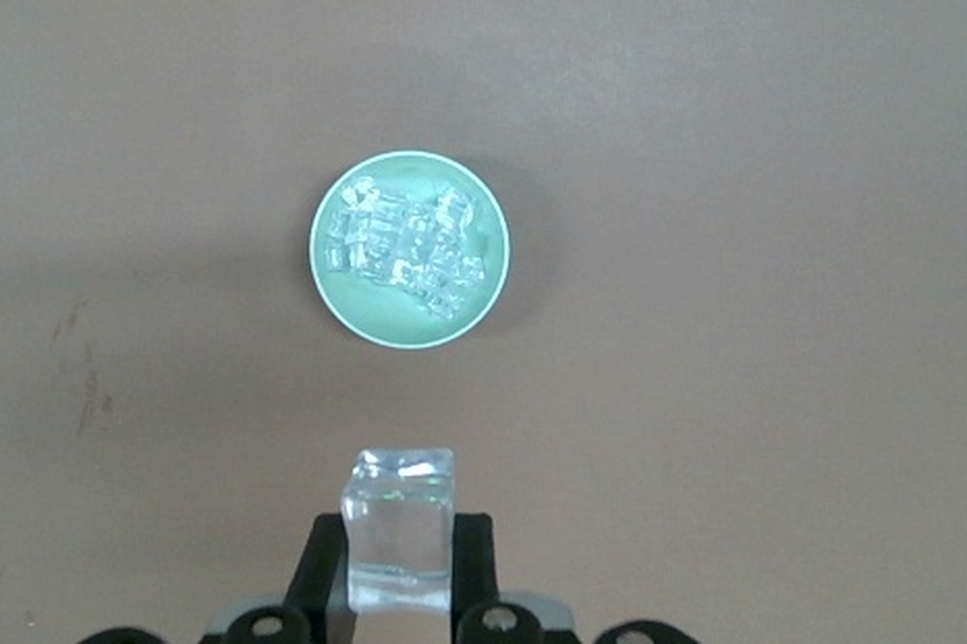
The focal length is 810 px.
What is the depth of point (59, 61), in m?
0.568
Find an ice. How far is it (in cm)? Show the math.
Location: (397, 501)
Endpoints: (347, 530), (451, 530)
Apparent size = 451 - 347 = 104 px
Real size ≈ 2.0 cm
Distance = focal length * real size / apparent size = 810 * 2.0 / 104 = 15.6 cm
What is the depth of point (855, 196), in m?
0.591
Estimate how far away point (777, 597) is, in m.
0.639
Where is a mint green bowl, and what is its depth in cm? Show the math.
Location: (382, 314)
Endpoints: (310, 249), (509, 249)
Apparent size = 509 - 310 = 199 px
Real size ≈ 13.6 cm
Distance = focal length * real size / apparent size = 810 * 13.6 / 199 = 55.4 cm
